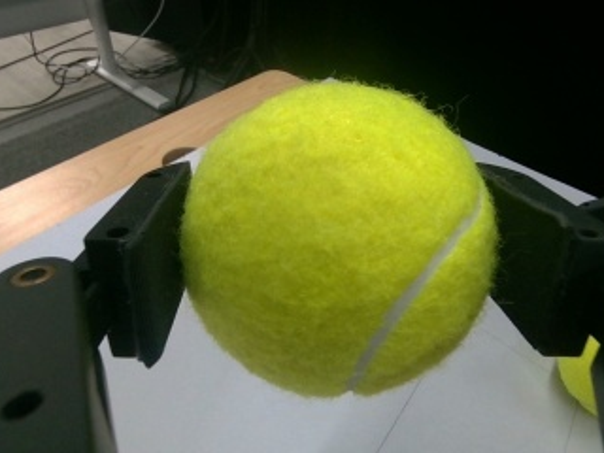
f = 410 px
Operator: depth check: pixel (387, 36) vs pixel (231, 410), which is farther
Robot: pixel (387, 36)
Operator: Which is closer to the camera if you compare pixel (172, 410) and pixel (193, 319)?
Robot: pixel (172, 410)
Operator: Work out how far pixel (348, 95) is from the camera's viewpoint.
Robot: 2.5 in
